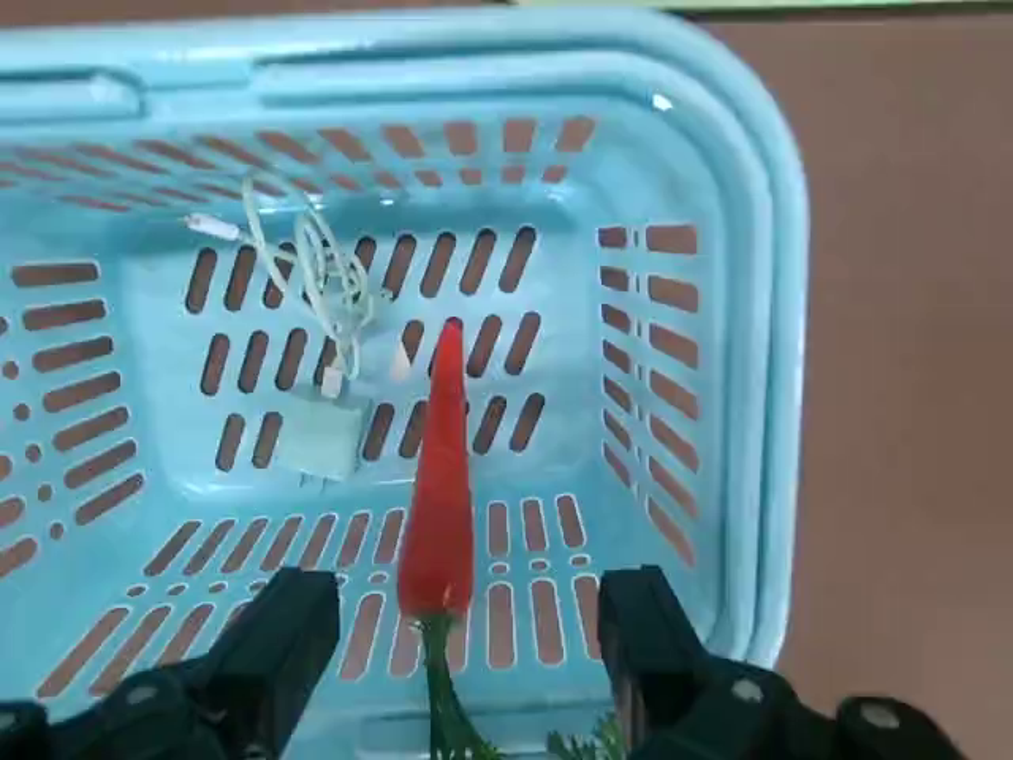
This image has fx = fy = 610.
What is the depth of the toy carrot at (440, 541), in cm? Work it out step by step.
Physical size ≈ 3.0 cm
Opposite edges: (402, 545), (473, 539)
Size in the image = √((473 − 402)² + (545 − 539)²) = 71 px
Distance from the camera = focal length × physical size / size in the image = 610 × 3.0 / 71 = 25.8 cm
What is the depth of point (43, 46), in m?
0.15
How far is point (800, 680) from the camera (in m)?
0.41
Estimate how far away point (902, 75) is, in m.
0.32
